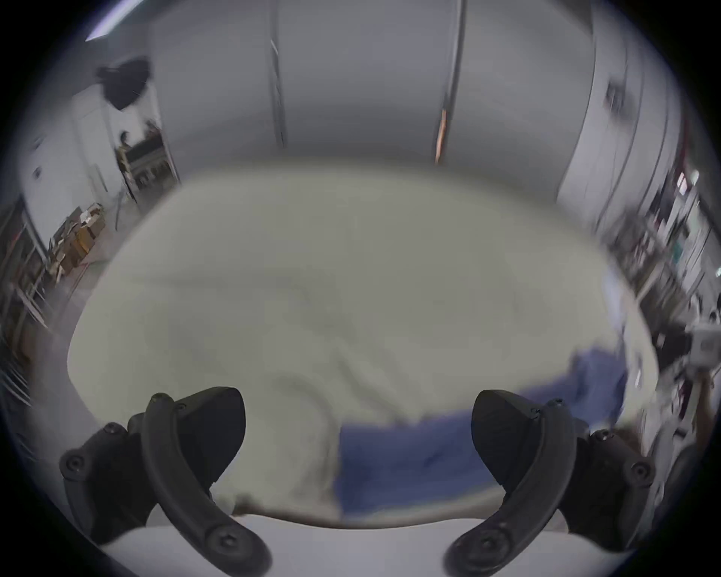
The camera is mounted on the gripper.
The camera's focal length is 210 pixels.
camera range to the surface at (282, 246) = 0.410 meters
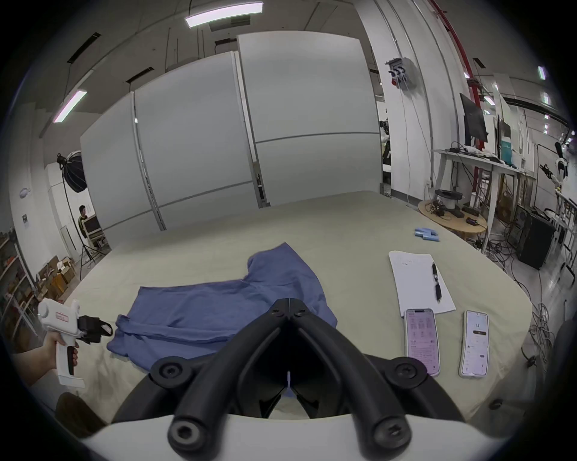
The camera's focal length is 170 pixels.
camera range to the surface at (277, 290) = 0.405 meters
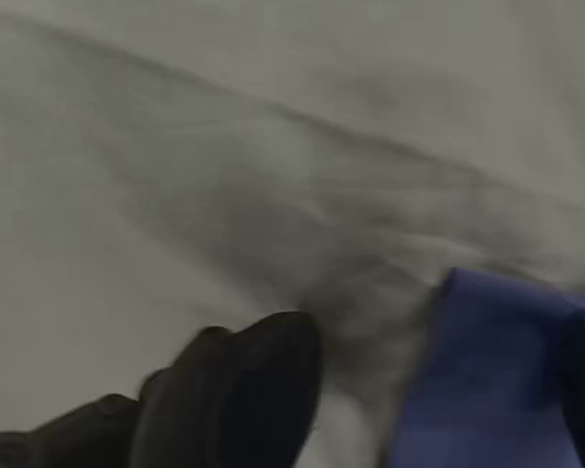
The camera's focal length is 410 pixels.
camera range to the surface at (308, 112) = 0.103 meters
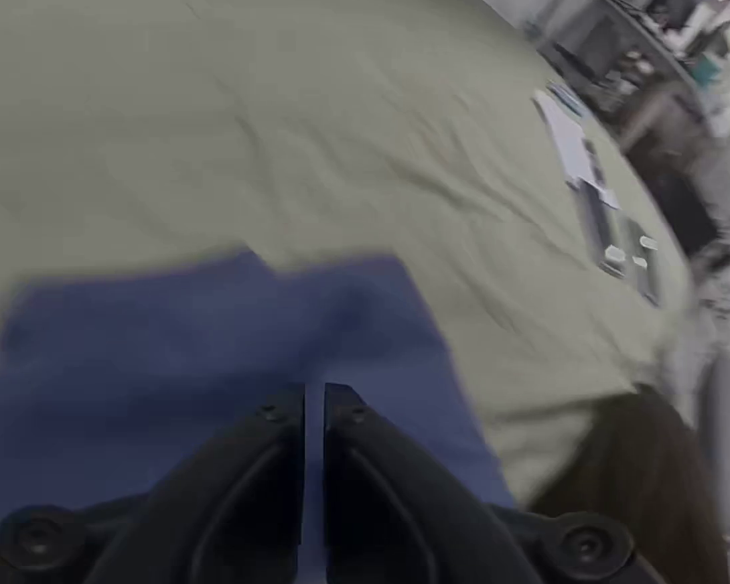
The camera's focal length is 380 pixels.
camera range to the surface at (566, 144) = 0.521 meters
